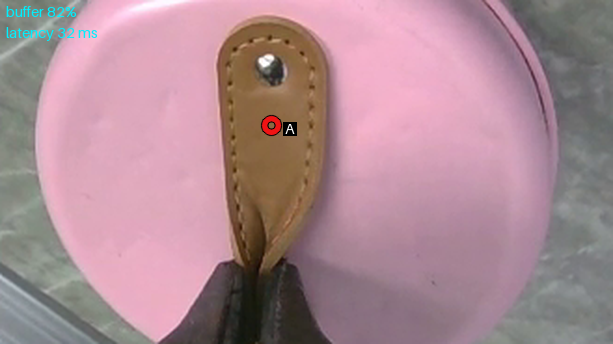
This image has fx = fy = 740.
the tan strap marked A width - 1.9 centimetres.
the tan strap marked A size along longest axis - 4.6 centimetres.
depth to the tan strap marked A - 13.1 centimetres.
